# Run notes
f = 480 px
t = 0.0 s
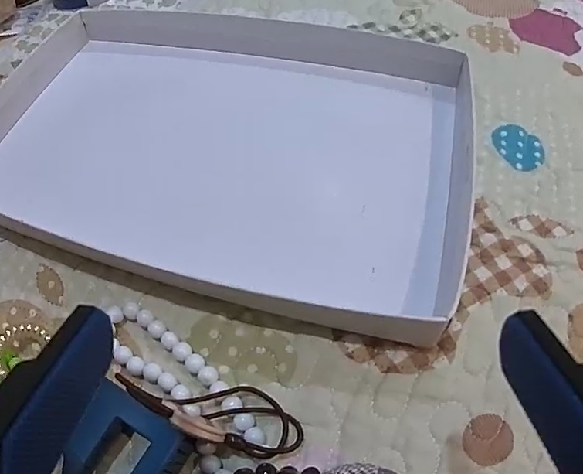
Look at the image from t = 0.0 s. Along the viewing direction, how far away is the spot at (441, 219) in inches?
10.3
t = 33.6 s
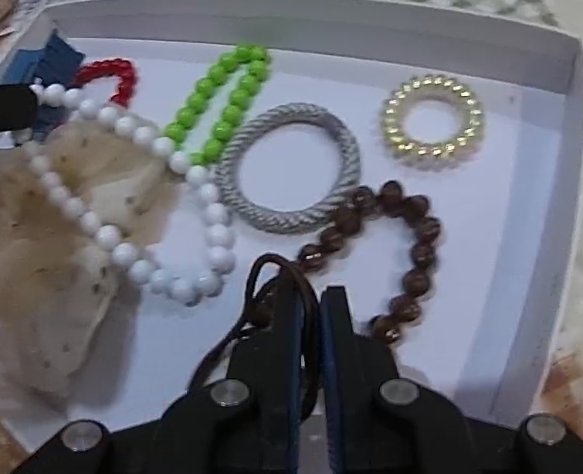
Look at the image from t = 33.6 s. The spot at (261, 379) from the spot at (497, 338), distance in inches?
3.5
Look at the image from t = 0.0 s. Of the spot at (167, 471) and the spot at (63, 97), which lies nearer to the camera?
spot at (167, 471)
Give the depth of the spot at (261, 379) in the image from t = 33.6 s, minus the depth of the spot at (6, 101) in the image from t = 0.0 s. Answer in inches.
-8.8
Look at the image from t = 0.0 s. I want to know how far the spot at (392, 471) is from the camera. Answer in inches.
7.4
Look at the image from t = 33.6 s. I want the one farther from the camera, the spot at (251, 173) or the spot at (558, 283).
spot at (251, 173)
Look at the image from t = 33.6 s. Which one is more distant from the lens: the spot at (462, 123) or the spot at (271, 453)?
spot at (462, 123)
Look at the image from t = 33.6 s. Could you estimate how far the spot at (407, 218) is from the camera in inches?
6.2
